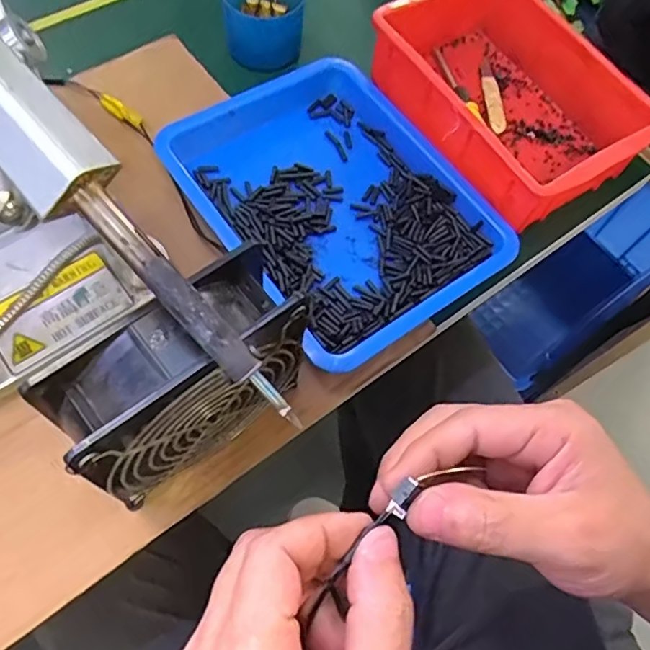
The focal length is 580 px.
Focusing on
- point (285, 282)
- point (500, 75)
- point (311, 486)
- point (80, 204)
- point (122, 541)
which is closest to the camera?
point (80, 204)

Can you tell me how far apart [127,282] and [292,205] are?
12.5 cm

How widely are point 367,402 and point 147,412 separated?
0.321m

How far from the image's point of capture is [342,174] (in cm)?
43.5

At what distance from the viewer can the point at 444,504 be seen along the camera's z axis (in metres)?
0.232

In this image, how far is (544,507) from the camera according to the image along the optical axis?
0.232 m

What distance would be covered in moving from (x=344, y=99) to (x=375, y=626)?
0.386 meters

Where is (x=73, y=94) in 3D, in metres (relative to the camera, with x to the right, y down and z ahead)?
(-0.191, -0.176, 0.440)

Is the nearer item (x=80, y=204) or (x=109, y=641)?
(x=80, y=204)

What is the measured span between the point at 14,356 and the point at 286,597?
231mm

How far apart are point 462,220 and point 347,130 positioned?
0.117 metres

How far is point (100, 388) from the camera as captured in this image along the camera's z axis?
0.243 meters

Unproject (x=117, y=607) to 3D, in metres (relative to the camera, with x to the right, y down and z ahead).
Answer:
(-0.151, 0.206, 0.422)

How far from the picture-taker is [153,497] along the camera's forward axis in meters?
0.328

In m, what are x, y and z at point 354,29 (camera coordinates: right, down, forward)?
(0.028, -0.278, 0.543)

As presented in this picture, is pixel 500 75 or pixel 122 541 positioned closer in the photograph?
pixel 122 541

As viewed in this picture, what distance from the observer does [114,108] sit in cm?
43.2

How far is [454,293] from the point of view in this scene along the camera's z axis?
38.9 cm

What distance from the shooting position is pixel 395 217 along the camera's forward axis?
0.417 m

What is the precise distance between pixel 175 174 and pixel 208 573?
326mm

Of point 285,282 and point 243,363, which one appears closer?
point 243,363

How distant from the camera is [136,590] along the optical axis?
430 millimetres

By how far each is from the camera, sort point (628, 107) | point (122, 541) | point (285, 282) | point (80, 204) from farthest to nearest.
1. point (628, 107)
2. point (285, 282)
3. point (122, 541)
4. point (80, 204)
